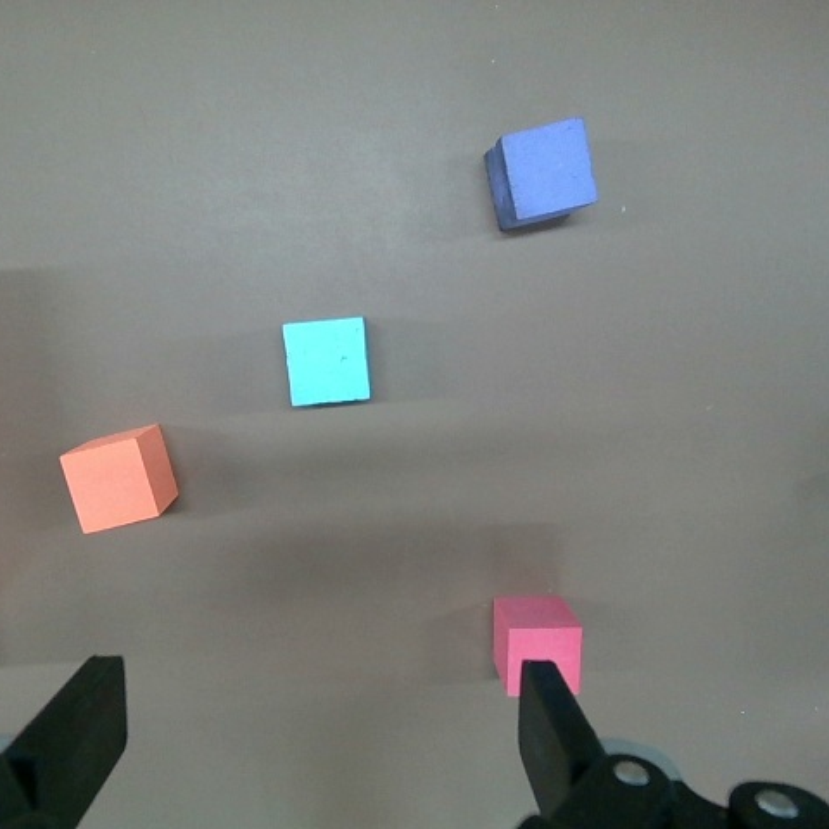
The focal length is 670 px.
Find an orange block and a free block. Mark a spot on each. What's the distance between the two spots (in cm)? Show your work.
Orange block: at (118, 475), depth ≈ 49.4 cm
Free block: at (541, 164), depth ≈ 46.1 cm
Gap in the image plane ≈ 37.4 cm
Depth gap = 49.4 − 46.1 = 3.3 cm
Distance = √(gap in the image plane² + depth gap²) = √(37.4² + 3.3²) = 37.5 cm
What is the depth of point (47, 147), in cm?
51.2
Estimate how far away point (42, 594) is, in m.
0.574
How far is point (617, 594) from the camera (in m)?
0.584
